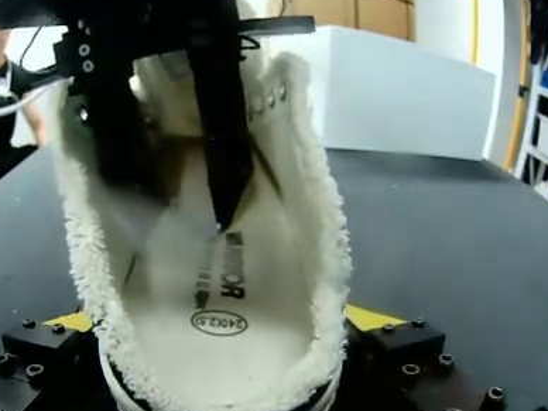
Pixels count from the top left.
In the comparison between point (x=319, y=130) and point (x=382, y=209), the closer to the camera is point (x=382, y=209).
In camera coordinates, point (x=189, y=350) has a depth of 7.5 centimetres.
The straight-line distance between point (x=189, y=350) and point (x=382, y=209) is 18.4 centimetres.
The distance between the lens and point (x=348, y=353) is 8.6 centimetres.
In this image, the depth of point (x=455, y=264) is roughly 16.4 centimetres.
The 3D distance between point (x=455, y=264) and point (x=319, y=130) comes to 22.9 centimetres.
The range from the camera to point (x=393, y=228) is 19.8 centimetres.
